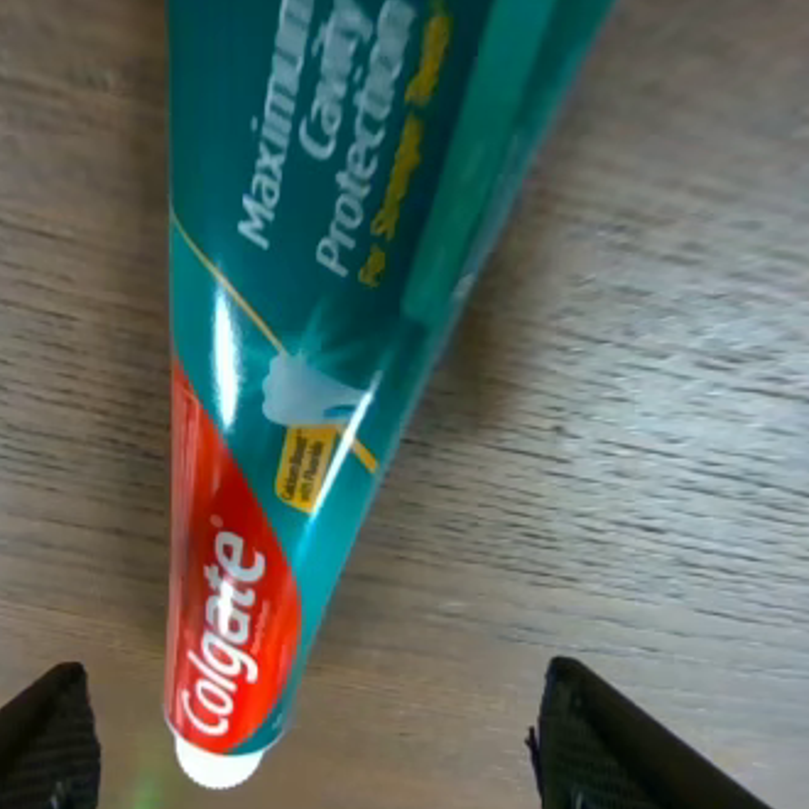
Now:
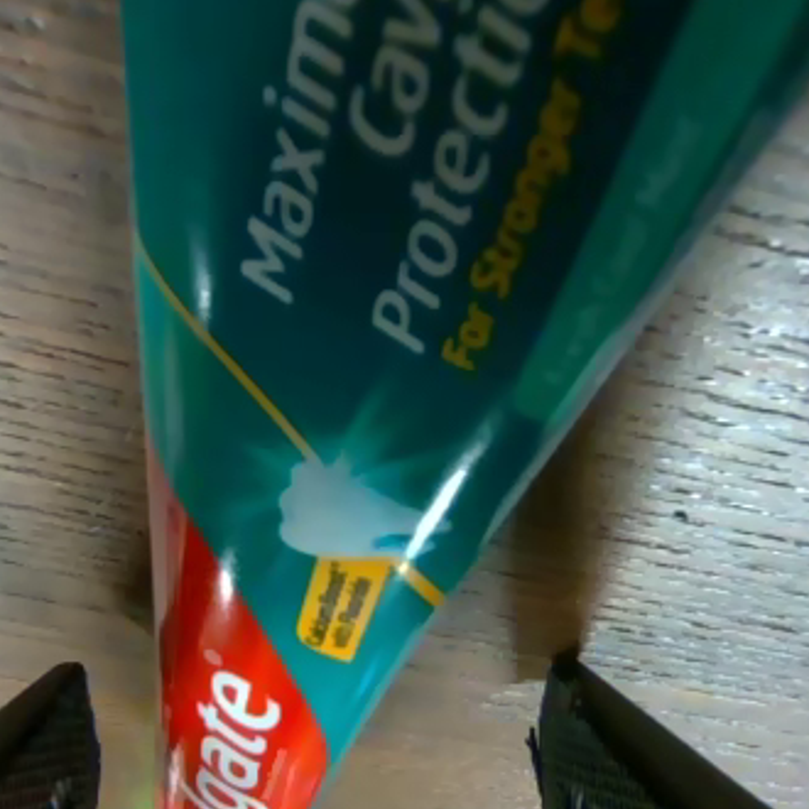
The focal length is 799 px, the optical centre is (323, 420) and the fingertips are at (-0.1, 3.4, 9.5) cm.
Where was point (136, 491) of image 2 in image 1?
[156, 418]
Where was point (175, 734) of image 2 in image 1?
[186, 603]
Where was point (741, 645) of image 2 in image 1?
[624, 548]
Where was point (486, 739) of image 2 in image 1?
[439, 653]
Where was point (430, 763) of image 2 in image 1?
[392, 682]
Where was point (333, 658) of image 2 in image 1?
[301, 510]
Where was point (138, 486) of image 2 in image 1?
[159, 410]
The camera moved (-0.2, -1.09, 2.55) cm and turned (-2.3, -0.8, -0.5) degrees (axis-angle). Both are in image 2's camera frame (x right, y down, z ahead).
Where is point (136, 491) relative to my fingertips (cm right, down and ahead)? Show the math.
Same point in image 1: (156, 418)
Lens distortion: small
Without the rotation = (156, 418) rotated by (2.3, 0.8, 0.5) degrees = (168, 385)
Disparity in y = 385 - 491 = -106 px
Pixels from centre = 385 - 420 = -35 px
Depth = (focal length * move down - pixels from centre * move ahead) / disparity = (799 * (-1.09) - (-35) * 2.55) / (-106) = (-870.91 - (-89.25)) / (-106) = -781.66 / (-106) = 7.4 cm
Right of the camera = (x - centre x) * depth / focal length = (136 - 323) * 7.4 / 799 = -1.7 cm
Down from the camera = (y - centre y) * depth / focal length = (491 - 420) * 7.4 / 799 = 0.7 cm
Offset = (right, down, depth) - fingertips = (-1.7, 0.7, 7.4) - (-0.1, 3.4, 9.5) = (-1.6, -2.7, -2.1) cm
Between the fingers? no
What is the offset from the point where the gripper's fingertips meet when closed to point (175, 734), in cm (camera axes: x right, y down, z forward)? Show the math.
Same point in image 1: (186, 603)
Lens distortion: small
Without the rotation = (186, 603) rotated by (2.3, 0.8, 0.5) degrees = (197, 568)
Disparity in y = 568 - 734 = -166 px
Pixels from centre = 568 - 420 = 148 px
Depth = (focal length * move down - pixels from centre * move ahead) / disparity = (799 * (-1.09) - 148 * 2.55) / (-166) = (-870.91 - 377.4) / (-166) = -1248.31 / (-166) = 7.5 cm
Right of the camera = (x - centre x) * depth / focal length = (175 - 323) * 7.5 / 799 = -1.4 cm
Down from the camera = (y - centre y) * depth / focal length = (734 - 420) * 7.5 / 799 = 2.9 cm
Offset = (right, down, depth) - fingertips = (-1.4, 2.9, 7.5) - (-0.1, 3.4, 9.5) = (-1.3, -0.5, -2.0) cm
Between the fingers? maybe
